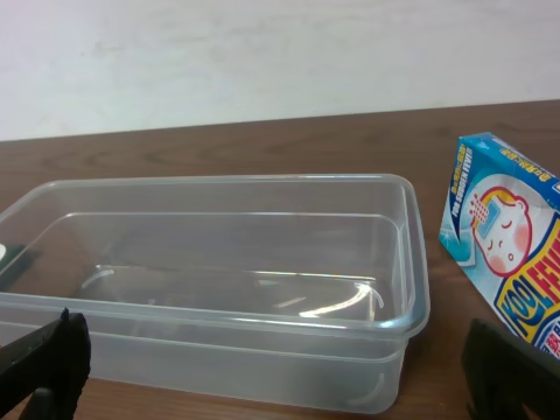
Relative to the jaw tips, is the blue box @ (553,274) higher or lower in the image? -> In the image, the blue box @ (553,274) appears higher than the jaw tips.
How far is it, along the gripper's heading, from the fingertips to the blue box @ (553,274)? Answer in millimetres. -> 112 millimetres along the approach axis.
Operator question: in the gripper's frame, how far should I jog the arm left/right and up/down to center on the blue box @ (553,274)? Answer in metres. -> It's 0.161 metres to the right and 0.054 metres down.
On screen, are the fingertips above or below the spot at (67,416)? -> The fingertips appear above the spot at (67,416) in the camera image.
